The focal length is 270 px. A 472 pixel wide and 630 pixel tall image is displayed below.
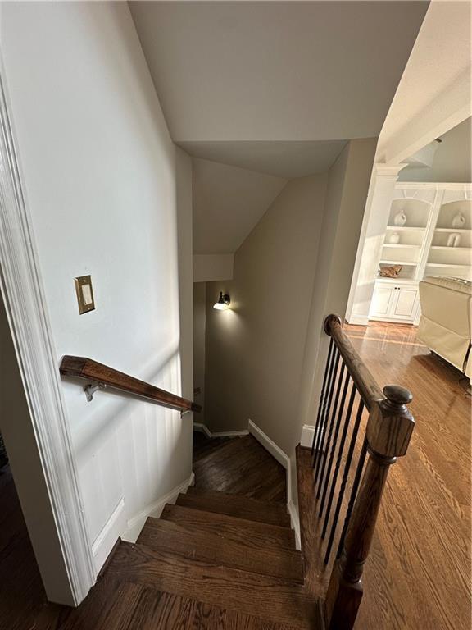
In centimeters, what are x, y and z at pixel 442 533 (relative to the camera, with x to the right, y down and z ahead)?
(102, 108, 131)

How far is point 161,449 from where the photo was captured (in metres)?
1.70

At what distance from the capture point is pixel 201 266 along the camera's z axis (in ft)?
10.3

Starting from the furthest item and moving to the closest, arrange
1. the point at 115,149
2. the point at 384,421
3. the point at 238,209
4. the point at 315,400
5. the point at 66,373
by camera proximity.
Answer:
the point at 238,209 > the point at 315,400 > the point at 115,149 > the point at 66,373 > the point at 384,421

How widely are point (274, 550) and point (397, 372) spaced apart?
7.56 feet

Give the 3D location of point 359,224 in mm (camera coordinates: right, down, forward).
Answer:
(683, -501, 1473)

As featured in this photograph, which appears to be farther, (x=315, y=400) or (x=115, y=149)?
(x=315, y=400)

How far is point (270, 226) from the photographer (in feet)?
8.34

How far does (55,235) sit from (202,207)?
66.4 inches

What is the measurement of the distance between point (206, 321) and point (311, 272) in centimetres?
262

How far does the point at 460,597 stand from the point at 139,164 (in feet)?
7.31

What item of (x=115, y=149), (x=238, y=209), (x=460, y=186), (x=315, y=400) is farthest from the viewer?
(x=460, y=186)

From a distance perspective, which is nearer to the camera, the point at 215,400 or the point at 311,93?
the point at 311,93

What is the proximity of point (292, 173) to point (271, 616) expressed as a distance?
7.79ft

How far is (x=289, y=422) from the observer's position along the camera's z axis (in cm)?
241

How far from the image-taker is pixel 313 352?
179 cm

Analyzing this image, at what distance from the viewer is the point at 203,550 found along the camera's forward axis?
1.33 m

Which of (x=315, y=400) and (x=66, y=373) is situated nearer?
(x=66, y=373)

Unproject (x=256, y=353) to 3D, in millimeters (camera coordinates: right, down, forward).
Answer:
(229, 435, 3037)

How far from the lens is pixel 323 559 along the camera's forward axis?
1.18 meters

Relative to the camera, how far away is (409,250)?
488 cm

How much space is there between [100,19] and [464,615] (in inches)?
98.1

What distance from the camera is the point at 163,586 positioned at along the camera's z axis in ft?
3.35
